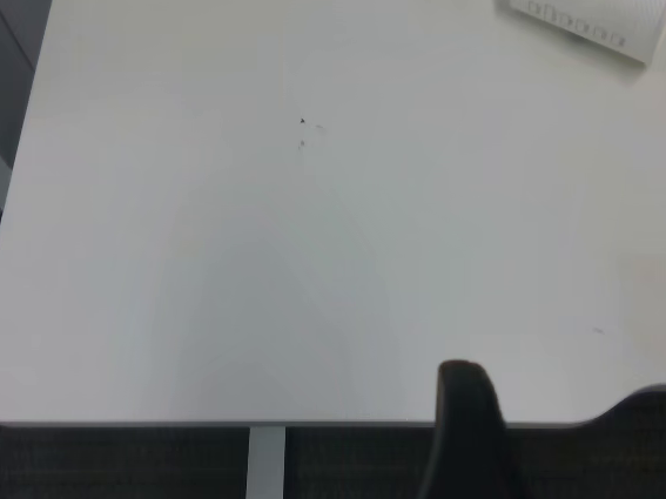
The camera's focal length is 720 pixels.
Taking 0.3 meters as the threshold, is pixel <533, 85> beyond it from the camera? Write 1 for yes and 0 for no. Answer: 1
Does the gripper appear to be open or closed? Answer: It appears open.
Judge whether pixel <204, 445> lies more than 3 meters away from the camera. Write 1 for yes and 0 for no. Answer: 0
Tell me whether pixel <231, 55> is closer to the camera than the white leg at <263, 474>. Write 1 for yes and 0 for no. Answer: 1
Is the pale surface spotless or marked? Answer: The surface is marked with a few small dark specks and faint smudges.
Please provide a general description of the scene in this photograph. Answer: The photograph looks down at a pale, mostly bare surface with a few small dark marks on it. A white object with a row of small markings or openings along its edge is partly visible in the upper right corner. Dark gripper parts appear at the lower right, in front of a dark area crossed by a pale vertical bar.
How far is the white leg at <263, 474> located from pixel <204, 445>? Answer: Roughly 0.126 meters.
